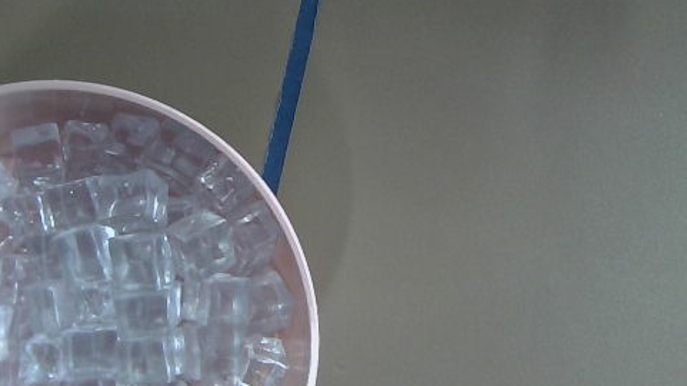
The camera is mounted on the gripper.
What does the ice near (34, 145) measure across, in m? 0.021 m
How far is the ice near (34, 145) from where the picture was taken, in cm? 29.9 cm
